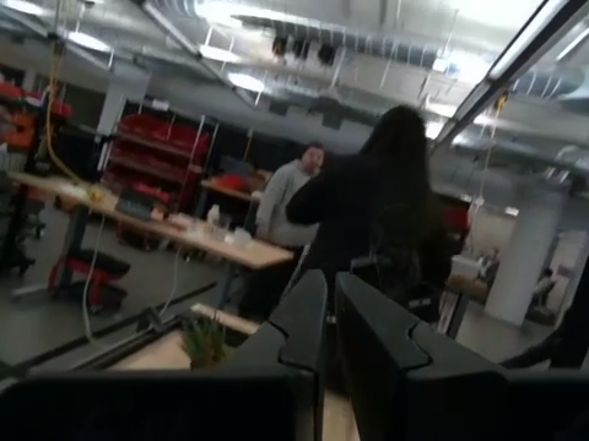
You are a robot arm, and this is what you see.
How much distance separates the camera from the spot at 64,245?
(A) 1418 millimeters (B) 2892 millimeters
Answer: B
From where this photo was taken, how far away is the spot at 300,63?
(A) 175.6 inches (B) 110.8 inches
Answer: A
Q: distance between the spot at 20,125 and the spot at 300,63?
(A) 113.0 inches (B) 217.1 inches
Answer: A
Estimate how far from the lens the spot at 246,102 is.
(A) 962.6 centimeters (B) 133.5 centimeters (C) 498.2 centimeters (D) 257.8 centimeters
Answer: C
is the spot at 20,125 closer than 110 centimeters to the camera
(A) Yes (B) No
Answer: B
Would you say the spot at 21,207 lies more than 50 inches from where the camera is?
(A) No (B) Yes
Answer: B
